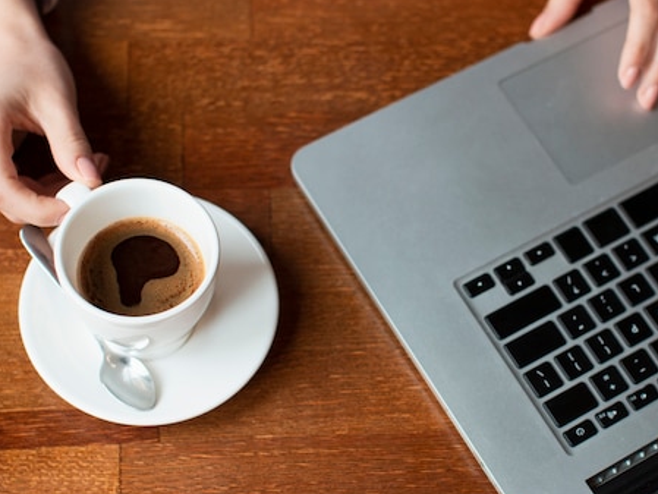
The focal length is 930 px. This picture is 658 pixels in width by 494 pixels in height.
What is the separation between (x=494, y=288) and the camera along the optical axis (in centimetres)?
68

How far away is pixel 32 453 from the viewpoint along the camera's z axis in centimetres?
64

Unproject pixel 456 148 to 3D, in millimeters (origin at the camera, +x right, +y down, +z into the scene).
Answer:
(100, -77, 733)

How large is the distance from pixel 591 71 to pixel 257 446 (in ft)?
1.36

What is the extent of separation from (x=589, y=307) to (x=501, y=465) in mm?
134

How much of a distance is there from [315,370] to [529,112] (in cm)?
27

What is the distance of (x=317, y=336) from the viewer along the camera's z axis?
0.70 metres

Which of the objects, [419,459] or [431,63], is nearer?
[419,459]

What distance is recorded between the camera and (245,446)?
0.66 m

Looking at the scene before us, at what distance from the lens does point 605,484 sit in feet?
2.12

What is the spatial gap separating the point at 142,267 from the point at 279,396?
0.14 metres

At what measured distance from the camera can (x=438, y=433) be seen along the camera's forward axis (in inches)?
26.7

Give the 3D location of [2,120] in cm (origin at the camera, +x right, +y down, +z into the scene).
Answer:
(-24, -9, 67)

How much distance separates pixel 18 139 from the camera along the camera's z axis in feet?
2.34

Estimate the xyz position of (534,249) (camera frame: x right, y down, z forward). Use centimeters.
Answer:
(15, 0, 70)

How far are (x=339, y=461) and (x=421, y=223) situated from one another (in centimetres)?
19

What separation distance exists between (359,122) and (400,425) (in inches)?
9.3

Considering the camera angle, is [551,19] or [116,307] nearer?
[116,307]

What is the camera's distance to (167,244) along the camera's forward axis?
635 mm

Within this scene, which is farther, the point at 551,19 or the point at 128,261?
the point at 551,19

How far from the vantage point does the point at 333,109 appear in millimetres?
767
